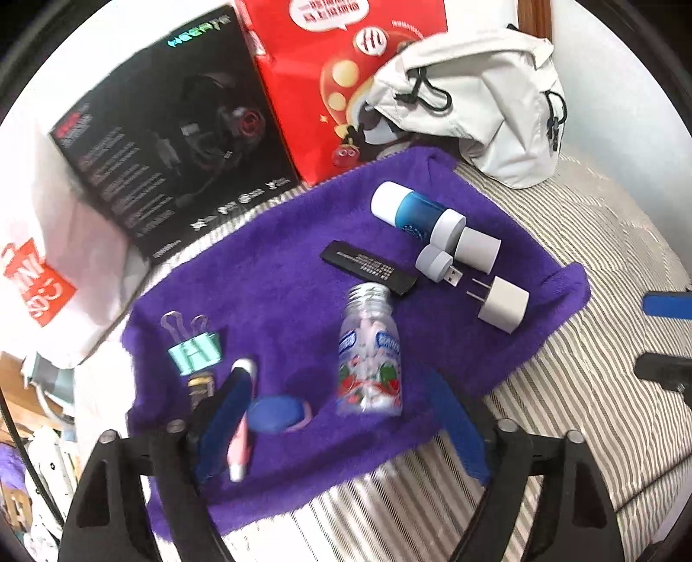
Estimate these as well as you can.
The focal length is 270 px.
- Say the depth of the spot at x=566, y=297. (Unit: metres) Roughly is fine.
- 0.13 metres
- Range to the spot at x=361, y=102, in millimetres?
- 215 millimetres
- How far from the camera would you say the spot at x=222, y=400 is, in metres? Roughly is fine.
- 0.08 metres
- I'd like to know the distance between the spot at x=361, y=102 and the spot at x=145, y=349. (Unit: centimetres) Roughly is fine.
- 31 centimetres
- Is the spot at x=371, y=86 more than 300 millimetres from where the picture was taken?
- no
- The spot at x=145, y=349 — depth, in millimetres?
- 186 millimetres
